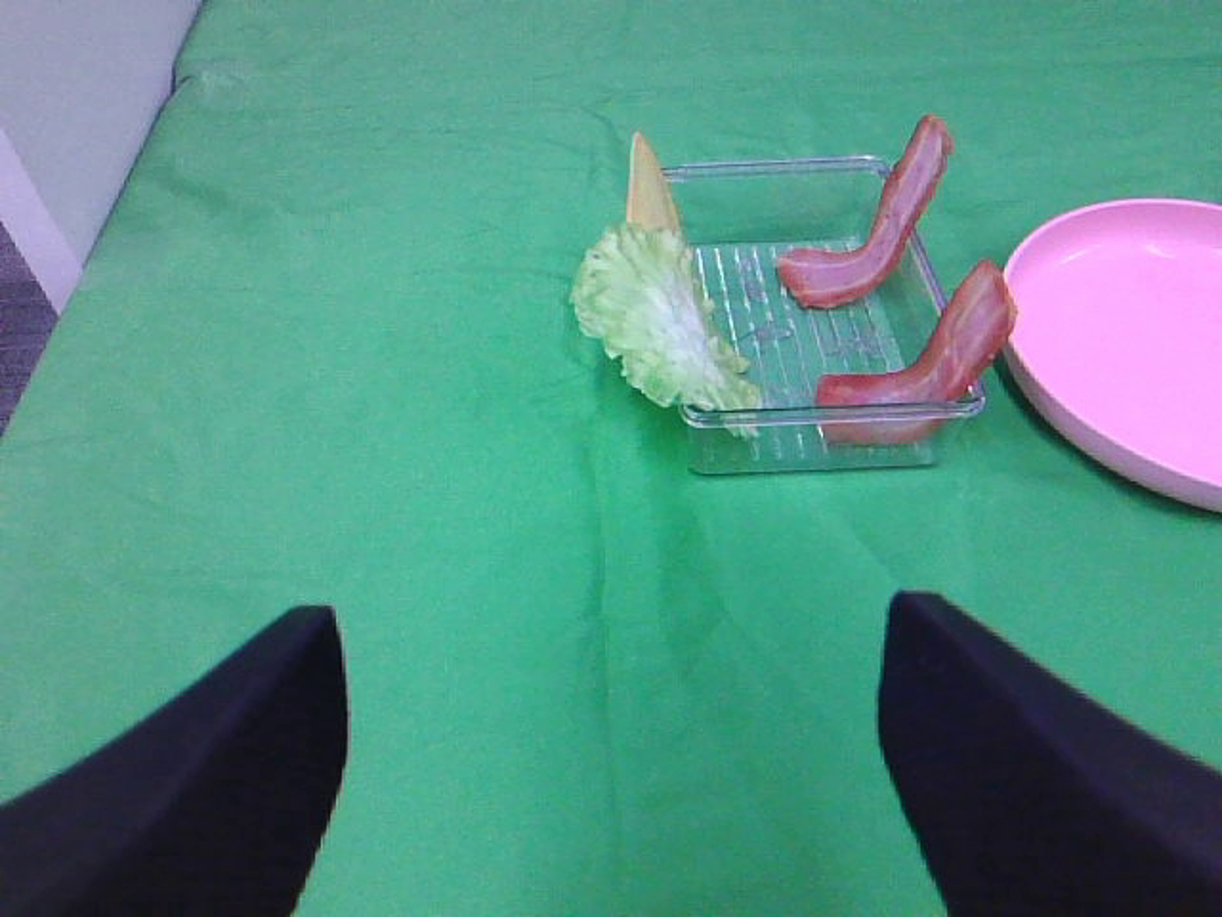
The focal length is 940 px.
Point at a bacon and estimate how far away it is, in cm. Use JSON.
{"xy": [825, 277], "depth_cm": 53.0}
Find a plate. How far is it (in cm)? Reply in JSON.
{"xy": [1114, 352], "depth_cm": 49.3}
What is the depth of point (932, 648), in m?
0.10
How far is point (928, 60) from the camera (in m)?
0.70
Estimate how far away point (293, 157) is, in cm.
62.7
